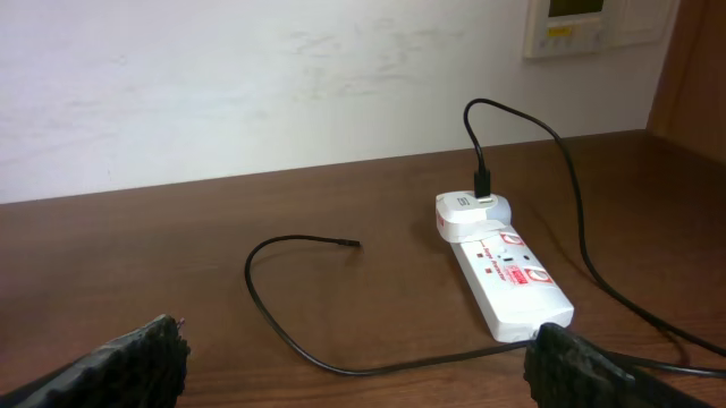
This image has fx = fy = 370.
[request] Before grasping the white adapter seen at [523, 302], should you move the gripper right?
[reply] Yes
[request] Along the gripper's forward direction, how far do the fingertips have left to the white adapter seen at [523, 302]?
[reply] Looking down the gripper's axis, the fingertips are behind the white adapter seen at [523, 302] by 16.1 centimeters.
